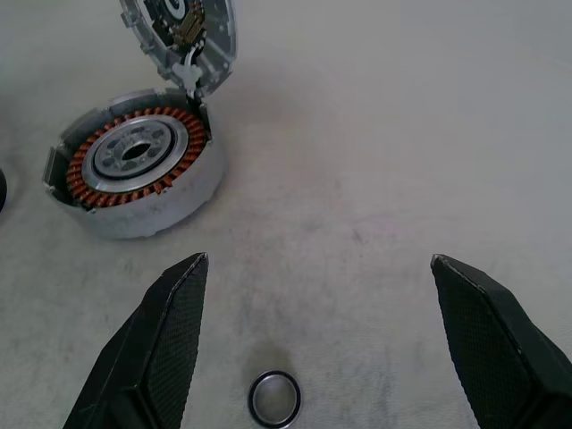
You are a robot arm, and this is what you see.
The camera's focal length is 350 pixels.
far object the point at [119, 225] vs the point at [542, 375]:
The point at [119, 225]
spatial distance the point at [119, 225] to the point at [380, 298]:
13.3 centimeters
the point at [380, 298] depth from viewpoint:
16.0 centimeters
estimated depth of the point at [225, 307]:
16.6 centimeters
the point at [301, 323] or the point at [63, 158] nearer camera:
The point at [301, 323]
